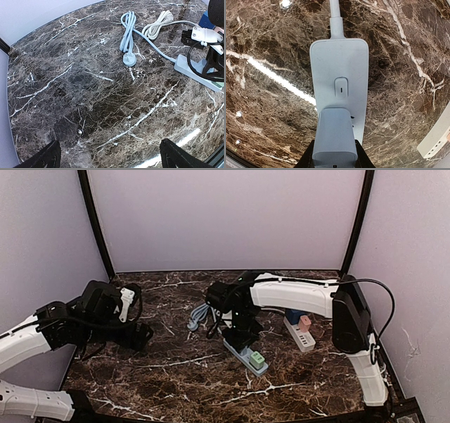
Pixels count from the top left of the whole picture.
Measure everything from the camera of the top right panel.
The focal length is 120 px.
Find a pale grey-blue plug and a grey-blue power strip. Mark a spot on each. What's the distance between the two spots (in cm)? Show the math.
Pale grey-blue plug: pixel (334, 136), depth ~ 7.0 cm
Grey-blue power strip: pixel (338, 70), depth ~ 8.8 cm
Gap in the image plane ~ 4.3 cm
Depth gap = 8.8 - 7.0 = 1.8 cm
Total distance = sqrt(gap in the image plane**2 + depth gap**2) = sqrt(4.3**2 + 1.8**2) = 4.7 cm
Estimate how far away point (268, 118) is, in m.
0.135
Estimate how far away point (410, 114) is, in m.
0.147
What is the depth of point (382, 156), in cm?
18.2
